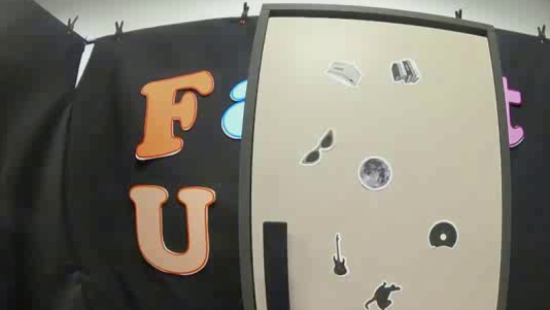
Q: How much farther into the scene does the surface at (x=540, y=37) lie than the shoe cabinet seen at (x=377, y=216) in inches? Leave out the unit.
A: 21.8
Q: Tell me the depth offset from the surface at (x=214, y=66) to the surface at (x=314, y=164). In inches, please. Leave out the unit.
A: -24.9
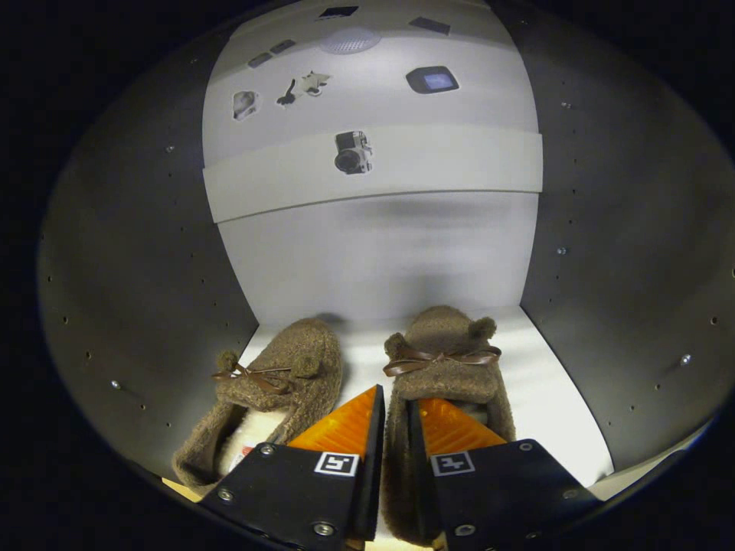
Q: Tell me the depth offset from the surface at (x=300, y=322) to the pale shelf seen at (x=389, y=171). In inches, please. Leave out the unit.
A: -1.2
